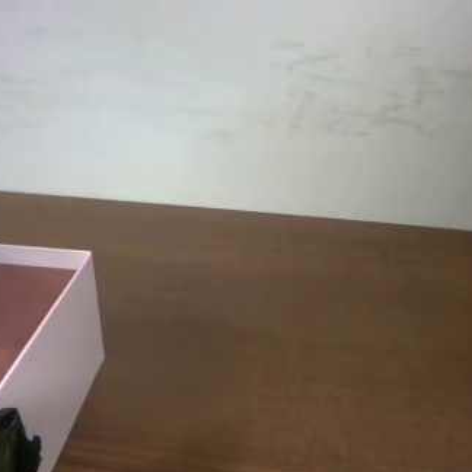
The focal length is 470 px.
**How far must the end effector move forward until its tips are level with the box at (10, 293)? Answer in a sentence.**
Measured along the approach axis, the fingertips are short of the box by 8.7 inches.

**Is the box to the gripper's left or to its right? Tell me briefly.**
The box is positioned to the gripper's left.

